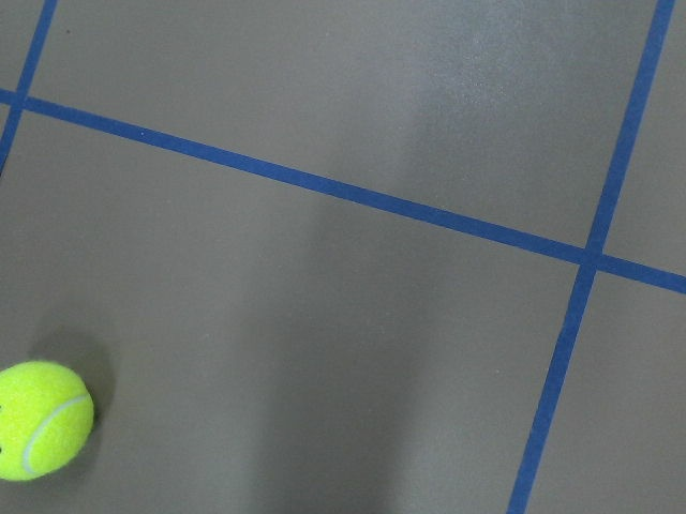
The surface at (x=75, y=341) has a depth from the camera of 33.9 centimeters.
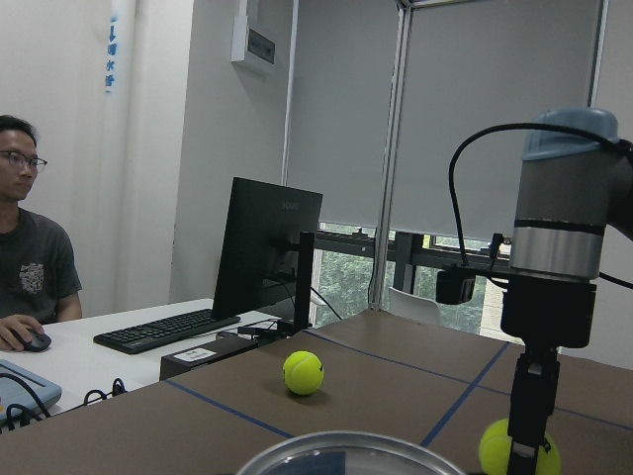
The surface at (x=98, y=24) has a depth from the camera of 233.4 centimeters.
